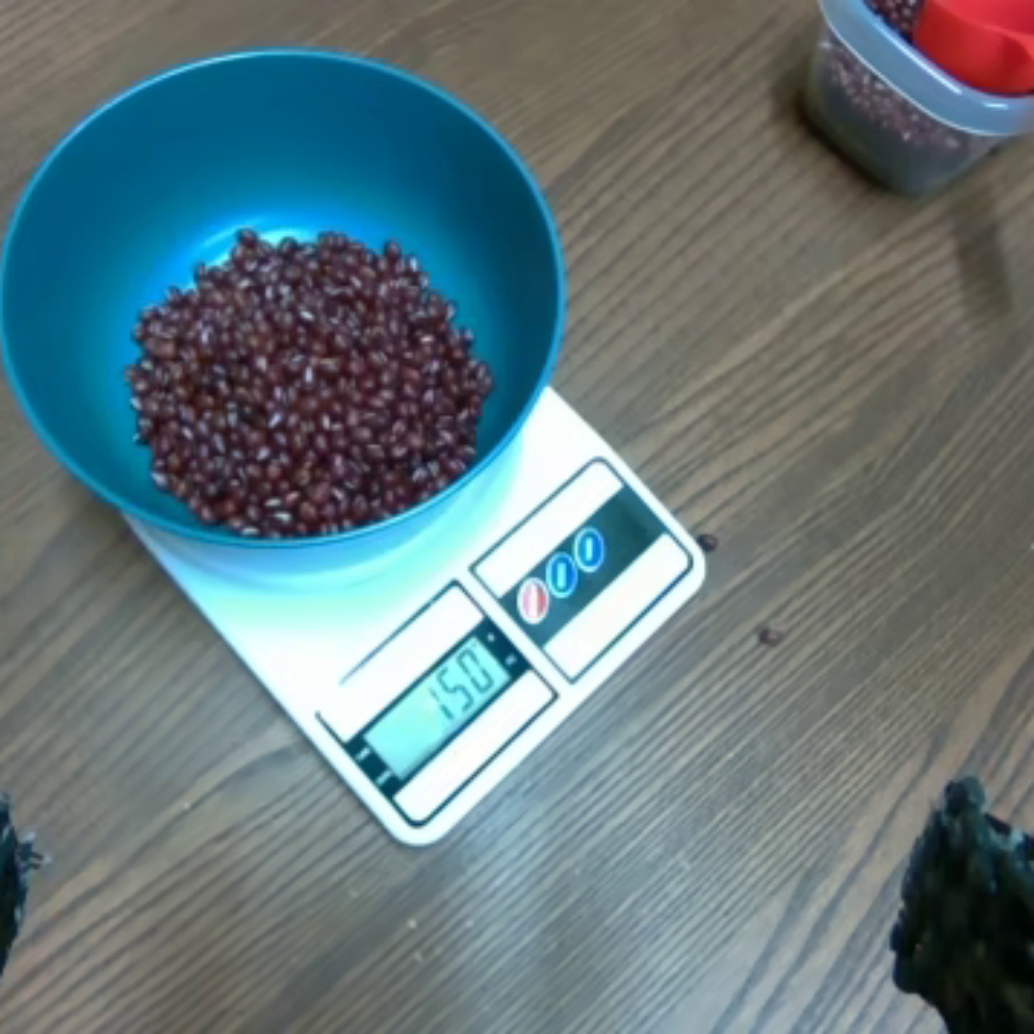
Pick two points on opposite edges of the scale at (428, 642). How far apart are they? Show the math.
Actual span: about 15.1 cm
Edges: (271, 691), (585, 423)
Apparent span = sqrt((585 - 271)^2 + (691 - 423)^2) = 413 px
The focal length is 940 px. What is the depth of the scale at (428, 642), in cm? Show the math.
Depth = focal length * actual span / apparent span = 940 * 15.1 / 413 = 34.4 cm
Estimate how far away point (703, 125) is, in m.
0.436
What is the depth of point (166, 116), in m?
0.303
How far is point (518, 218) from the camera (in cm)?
30.3
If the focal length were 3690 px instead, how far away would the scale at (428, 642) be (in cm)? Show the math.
Depth = focal length * actual span / apparent span = 3690 * 15.1 / 413 = 134.9 cm
